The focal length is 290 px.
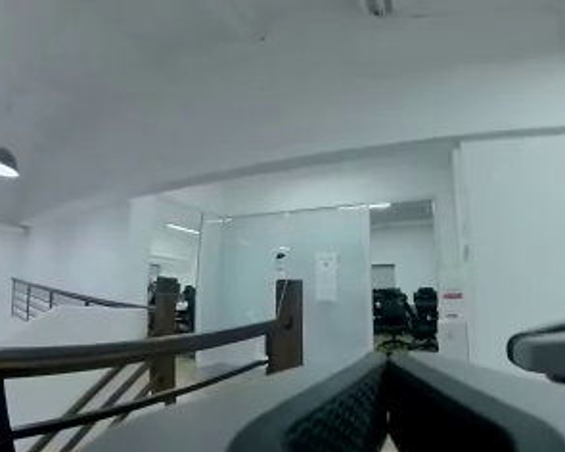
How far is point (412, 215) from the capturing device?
5583 mm

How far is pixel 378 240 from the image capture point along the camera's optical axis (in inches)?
250.05

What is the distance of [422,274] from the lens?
567.9cm

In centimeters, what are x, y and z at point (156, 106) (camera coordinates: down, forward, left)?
(-132.3, 323.8, 150.0)

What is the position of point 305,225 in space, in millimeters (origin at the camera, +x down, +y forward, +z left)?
(-13, 4226, -325)

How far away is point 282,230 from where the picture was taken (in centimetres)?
440.6

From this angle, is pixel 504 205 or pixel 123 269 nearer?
pixel 504 205

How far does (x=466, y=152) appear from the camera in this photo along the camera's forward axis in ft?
4.896

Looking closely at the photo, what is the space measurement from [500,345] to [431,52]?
6.706 feet

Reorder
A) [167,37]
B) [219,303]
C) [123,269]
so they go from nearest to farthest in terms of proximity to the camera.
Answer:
[167,37] < [123,269] < [219,303]

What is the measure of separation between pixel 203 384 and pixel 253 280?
3186 mm

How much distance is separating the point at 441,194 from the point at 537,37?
224.1cm

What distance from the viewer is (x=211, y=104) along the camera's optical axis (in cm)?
273.0

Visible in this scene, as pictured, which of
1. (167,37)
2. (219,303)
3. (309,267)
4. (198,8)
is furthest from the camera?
(219,303)

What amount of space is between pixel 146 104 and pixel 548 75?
399.9cm

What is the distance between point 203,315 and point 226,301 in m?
0.411

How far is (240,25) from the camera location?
246.8 cm

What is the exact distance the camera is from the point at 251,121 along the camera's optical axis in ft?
7.894

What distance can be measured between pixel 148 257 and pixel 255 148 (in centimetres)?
233.4

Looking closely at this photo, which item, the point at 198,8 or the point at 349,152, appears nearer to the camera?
the point at 349,152

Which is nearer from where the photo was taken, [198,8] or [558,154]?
[558,154]

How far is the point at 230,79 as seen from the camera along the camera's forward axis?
8.752ft

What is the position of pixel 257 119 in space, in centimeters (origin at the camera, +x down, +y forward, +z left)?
(-87.5, 237.8, 23.3)
